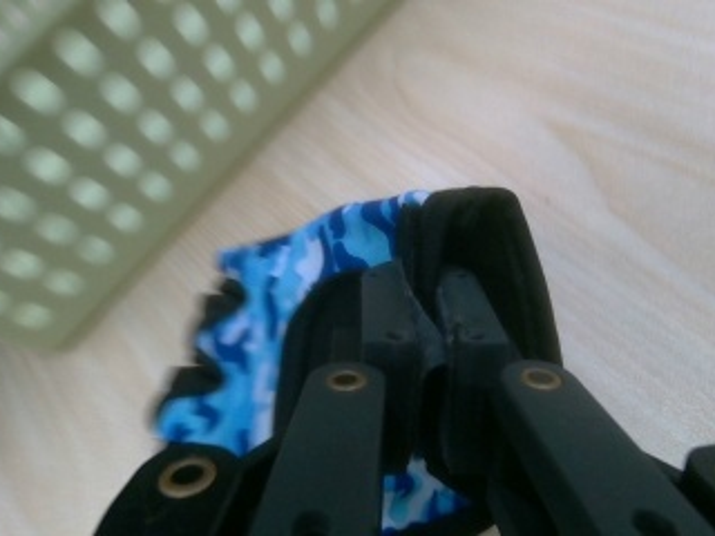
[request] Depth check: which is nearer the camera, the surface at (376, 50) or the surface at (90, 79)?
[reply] The surface at (90, 79).
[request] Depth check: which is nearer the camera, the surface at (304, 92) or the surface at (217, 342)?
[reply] The surface at (217, 342).
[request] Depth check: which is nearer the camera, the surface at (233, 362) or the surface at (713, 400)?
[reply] The surface at (713, 400).
